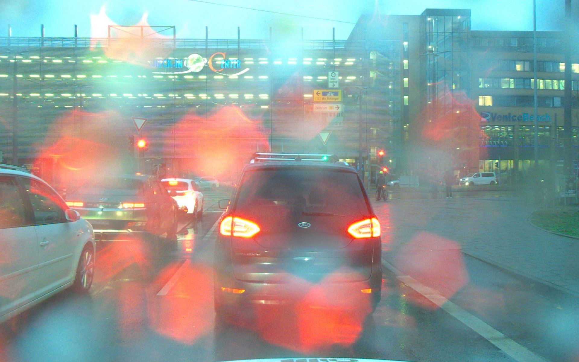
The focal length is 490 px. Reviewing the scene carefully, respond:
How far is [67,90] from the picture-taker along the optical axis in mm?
79961

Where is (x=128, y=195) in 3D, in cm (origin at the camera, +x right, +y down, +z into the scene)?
(-331, 34, 970)

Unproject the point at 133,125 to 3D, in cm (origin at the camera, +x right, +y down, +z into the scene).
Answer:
(-839, -262, 2540)

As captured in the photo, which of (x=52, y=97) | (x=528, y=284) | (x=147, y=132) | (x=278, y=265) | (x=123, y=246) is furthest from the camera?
(x=52, y=97)

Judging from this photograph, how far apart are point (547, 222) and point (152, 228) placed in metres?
10.8

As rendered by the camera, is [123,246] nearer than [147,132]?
Yes

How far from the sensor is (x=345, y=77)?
27.0 m

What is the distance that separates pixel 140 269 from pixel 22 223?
5.20m

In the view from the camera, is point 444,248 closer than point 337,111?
Yes

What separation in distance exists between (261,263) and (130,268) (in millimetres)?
5895

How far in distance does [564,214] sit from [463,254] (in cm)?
857

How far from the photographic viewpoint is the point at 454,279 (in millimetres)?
7679

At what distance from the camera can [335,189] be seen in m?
4.77

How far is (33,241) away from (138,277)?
4.91m

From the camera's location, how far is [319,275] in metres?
4.65

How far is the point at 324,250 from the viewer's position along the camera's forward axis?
4.71 metres

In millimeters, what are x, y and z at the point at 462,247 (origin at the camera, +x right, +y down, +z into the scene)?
(3581, 1412, 10364)

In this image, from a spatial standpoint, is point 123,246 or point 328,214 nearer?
point 328,214

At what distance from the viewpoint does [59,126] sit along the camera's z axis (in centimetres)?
7979

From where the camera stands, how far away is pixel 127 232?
31.9 ft

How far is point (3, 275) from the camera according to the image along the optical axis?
4.35 m

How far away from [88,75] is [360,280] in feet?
277

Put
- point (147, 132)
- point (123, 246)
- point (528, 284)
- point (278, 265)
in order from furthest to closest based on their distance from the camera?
1. point (147, 132)
2. point (123, 246)
3. point (528, 284)
4. point (278, 265)
